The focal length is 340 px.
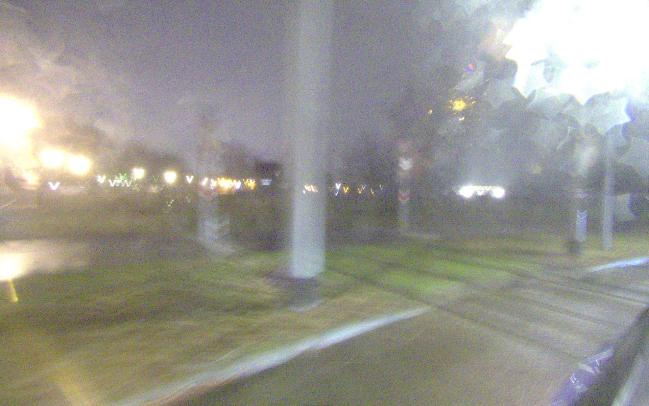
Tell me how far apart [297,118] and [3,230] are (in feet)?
33.9

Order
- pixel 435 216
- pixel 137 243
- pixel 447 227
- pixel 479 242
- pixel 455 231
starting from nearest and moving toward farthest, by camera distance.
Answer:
pixel 137 243
pixel 479 242
pixel 455 231
pixel 447 227
pixel 435 216

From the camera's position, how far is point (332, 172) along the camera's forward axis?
49.8m

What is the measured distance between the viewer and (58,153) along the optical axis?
7811cm

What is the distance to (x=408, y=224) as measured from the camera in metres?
15.9

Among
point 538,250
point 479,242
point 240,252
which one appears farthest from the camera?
point 479,242

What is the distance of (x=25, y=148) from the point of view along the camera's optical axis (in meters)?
67.6

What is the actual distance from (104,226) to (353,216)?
38.4 ft

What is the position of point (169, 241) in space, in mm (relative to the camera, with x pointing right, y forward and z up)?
(-4149, 9253, -1108)

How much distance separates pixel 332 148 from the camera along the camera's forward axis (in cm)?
5020

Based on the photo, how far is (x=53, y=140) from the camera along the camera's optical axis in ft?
249

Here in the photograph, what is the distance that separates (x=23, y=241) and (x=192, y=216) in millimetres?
9613

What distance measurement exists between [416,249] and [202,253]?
18.3 feet

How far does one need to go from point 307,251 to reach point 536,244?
748 centimetres

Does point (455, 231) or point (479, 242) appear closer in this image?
point (479, 242)

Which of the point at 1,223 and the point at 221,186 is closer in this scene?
the point at 221,186

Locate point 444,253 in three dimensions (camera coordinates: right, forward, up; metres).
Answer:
(3.29, 8.86, -1.39)

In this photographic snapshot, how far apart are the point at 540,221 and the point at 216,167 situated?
1760 centimetres

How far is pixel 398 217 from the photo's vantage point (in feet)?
60.2

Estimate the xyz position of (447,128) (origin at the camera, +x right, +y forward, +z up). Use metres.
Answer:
(7.32, 19.31, 3.89)

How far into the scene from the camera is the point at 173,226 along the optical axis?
1234cm

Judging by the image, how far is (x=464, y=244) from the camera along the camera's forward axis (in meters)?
10.5

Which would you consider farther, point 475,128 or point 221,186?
point 475,128
